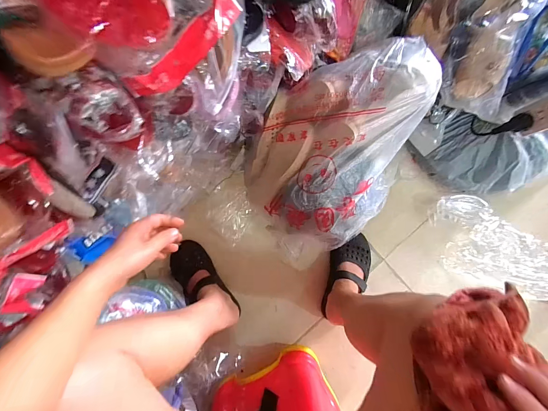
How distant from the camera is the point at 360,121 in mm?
535

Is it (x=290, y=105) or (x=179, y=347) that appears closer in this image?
(x=179, y=347)

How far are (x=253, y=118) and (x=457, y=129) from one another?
0.535 metres

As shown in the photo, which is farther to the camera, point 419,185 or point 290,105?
point 419,185

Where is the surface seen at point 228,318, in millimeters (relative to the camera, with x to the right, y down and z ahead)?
(-104, 261, 649)

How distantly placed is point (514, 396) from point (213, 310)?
0.507 m

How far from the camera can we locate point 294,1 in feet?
1.391

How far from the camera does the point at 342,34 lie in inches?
22.65

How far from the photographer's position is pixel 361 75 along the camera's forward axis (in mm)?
534

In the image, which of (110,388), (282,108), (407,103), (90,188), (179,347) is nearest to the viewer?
(110,388)

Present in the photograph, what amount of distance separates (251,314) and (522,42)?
2.863 feet

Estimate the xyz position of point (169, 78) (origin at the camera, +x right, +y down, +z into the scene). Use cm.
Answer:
(-12.7, -15.4, 34.2)

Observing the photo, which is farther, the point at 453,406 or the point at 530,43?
the point at 530,43

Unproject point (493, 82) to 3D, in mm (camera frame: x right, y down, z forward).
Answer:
(466, -260, 599)

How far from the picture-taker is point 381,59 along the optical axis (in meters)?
0.537

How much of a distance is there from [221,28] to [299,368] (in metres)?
0.679

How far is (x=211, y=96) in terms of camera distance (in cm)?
40.0

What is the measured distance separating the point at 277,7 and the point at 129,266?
44.0 cm

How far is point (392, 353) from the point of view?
1.195 feet

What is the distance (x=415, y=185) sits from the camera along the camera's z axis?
770mm

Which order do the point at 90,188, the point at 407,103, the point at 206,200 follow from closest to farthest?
the point at 90,188, the point at 407,103, the point at 206,200

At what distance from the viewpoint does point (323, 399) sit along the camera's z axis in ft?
2.002

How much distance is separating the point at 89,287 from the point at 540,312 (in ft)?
3.395
